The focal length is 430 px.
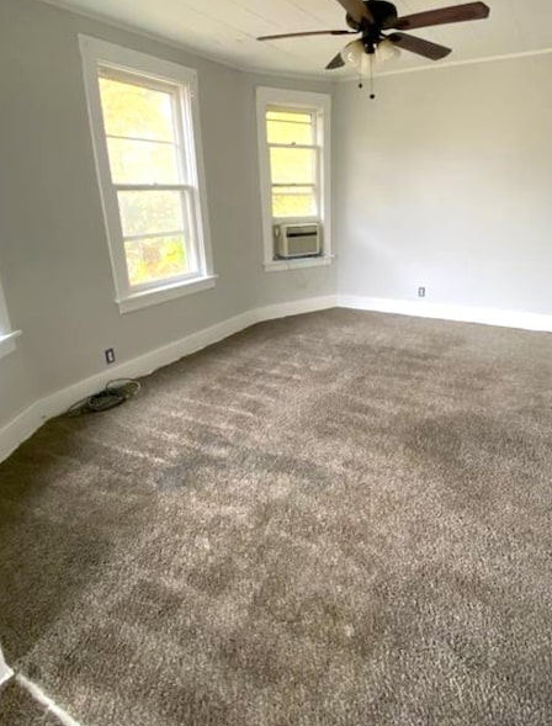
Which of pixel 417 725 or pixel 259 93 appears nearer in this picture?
pixel 417 725

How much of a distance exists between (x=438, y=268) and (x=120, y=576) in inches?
151

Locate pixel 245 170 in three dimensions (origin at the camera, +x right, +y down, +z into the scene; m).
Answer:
(-0.28, -1.85, 4.00)

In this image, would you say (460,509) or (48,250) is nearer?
(460,509)

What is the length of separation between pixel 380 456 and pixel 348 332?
2.02m

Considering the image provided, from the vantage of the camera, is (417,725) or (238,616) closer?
(417,725)

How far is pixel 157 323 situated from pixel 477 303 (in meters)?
3.10

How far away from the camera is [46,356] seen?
285 centimetres

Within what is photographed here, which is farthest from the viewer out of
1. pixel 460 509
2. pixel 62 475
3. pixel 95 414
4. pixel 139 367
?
pixel 139 367

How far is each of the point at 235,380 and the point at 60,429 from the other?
1156mm

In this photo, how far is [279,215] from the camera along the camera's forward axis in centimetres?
443

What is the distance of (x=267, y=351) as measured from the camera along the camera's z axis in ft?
12.6

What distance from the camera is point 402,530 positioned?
1.89 metres

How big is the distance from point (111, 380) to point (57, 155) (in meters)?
1.52

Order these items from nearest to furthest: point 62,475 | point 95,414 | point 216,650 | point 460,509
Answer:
point 216,650 → point 460,509 → point 62,475 → point 95,414

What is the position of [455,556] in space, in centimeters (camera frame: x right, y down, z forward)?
(71, 75, 175)

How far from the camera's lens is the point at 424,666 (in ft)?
4.56

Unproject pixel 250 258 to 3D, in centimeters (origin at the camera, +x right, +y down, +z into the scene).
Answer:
(-24, -109, 435)

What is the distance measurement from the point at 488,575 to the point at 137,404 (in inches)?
89.2

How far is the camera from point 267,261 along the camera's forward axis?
14.6ft

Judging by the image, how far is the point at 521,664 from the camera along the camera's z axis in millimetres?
1363

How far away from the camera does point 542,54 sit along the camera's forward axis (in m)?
3.21

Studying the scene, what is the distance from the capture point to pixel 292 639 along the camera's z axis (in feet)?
4.93
